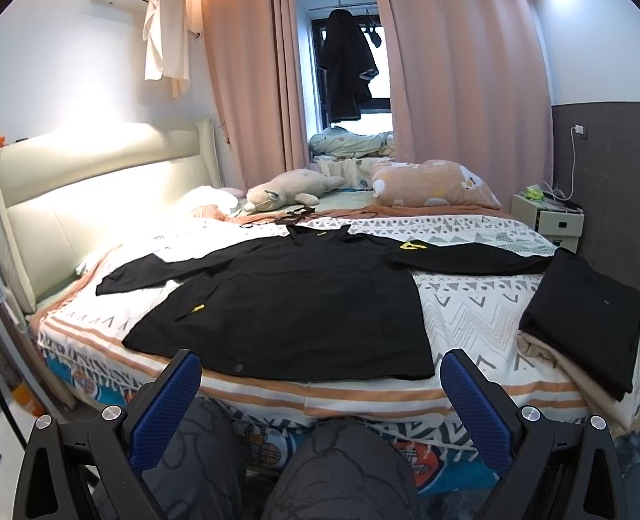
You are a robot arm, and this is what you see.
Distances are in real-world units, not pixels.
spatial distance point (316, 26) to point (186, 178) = 2.024 meters
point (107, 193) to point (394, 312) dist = 1.323 meters
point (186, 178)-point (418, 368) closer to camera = Point (418, 368)
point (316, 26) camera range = 2.124 meters
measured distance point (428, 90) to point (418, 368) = 1.832 meters
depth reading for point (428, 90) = 1.543 meters
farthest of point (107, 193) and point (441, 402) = Point (107, 193)
